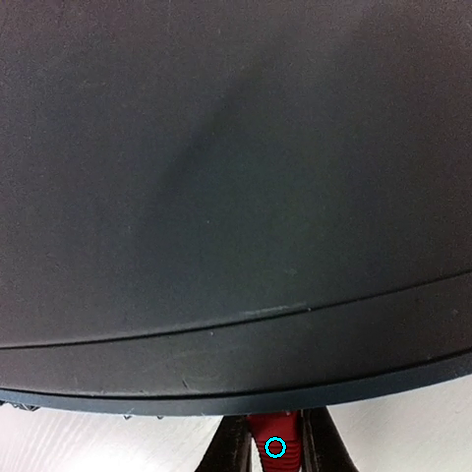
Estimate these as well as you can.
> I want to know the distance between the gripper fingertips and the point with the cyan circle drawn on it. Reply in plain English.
The point with the cyan circle drawn on it is 0.023 metres away.
